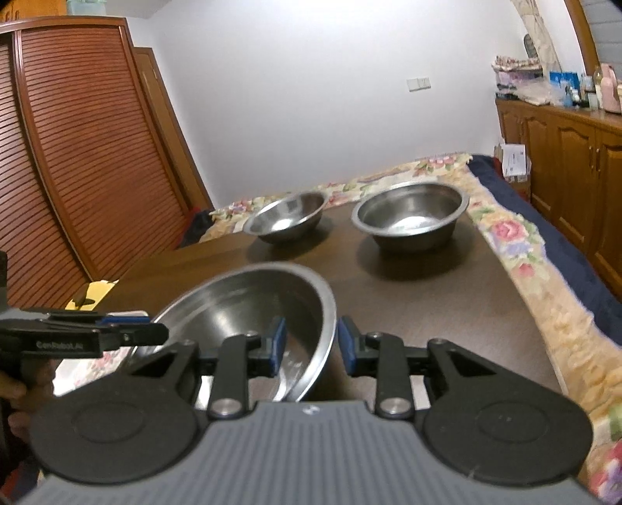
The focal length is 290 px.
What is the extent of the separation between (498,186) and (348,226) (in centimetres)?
91.6

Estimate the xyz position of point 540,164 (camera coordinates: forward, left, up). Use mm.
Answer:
(1274, -1379, 555)

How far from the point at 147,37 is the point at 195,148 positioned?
127.3cm

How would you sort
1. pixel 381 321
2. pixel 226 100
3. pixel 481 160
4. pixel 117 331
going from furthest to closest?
pixel 226 100, pixel 481 160, pixel 381 321, pixel 117 331

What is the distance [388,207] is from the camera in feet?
1.13

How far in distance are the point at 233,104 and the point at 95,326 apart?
229.9cm

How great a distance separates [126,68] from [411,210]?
5.187 ft

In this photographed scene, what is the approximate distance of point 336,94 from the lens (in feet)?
6.14

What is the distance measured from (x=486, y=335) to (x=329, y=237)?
245 mm

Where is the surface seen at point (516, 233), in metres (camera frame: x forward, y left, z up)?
(0.661, -0.571, 0.062)

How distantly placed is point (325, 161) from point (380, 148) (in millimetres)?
438

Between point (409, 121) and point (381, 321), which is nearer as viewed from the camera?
point (381, 321)

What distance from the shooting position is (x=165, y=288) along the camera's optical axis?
41.9 cm

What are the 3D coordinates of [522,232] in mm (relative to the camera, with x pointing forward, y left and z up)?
(657, -595, 65)

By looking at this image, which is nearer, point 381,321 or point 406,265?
point 381,321

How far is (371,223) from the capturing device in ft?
1.08

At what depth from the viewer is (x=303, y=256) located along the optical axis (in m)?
0.36

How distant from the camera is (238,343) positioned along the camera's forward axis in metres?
0.09

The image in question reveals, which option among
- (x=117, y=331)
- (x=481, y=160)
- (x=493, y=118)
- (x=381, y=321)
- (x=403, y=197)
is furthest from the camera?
(x=493, y=118)

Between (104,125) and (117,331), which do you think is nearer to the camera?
(117,331)

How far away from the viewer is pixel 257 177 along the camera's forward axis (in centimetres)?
232.7

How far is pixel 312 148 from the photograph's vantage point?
2126 millimetres

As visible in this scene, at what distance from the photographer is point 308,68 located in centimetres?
179.2
